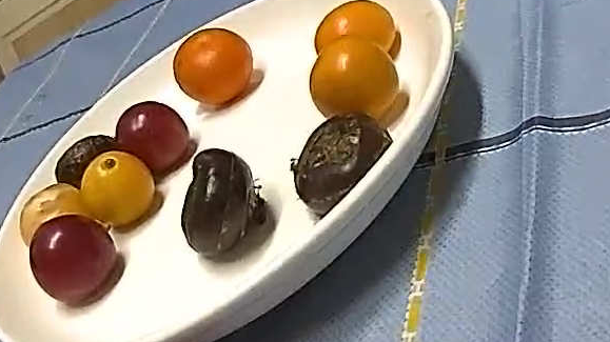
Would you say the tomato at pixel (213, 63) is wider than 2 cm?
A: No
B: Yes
B: Yes
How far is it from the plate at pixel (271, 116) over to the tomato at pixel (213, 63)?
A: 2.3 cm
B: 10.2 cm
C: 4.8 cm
C: 4.8 cm
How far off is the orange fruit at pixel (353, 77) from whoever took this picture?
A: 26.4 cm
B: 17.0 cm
A: 26.4 cm
